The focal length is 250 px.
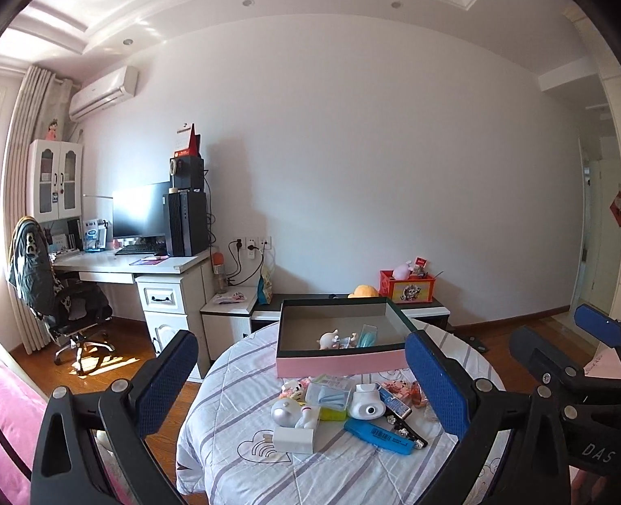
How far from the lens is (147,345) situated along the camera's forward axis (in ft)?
4.98

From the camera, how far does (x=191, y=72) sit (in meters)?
1.39

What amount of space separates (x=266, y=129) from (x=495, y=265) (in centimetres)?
203.3

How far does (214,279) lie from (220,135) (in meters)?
0.97

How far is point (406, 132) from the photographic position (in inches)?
58.90

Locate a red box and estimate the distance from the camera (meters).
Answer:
(406,287), 1.442 meters

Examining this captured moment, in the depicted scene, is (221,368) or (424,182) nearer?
(221,368)

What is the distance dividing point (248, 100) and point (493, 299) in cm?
246.3

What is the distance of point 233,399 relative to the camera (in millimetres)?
334

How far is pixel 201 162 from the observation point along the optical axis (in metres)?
1.37

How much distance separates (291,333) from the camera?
21.58 inches

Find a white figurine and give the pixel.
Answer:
(332, 340)

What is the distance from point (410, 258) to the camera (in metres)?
1.63

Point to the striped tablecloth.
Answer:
(241, 472)

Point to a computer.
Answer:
(187,225)

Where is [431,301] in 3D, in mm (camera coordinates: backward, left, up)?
(-1459, -783, -306)

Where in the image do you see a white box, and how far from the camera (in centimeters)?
(294, 438), 23.6 centimeters

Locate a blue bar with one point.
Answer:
(379, 434)

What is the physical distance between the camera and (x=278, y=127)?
148.7 cm

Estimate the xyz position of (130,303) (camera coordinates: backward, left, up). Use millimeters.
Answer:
(-1721, 1549, -432)

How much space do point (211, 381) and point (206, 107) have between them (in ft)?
5.74

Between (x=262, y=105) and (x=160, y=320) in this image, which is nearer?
(x=160, y=320)

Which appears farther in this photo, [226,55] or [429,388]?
[226,55]
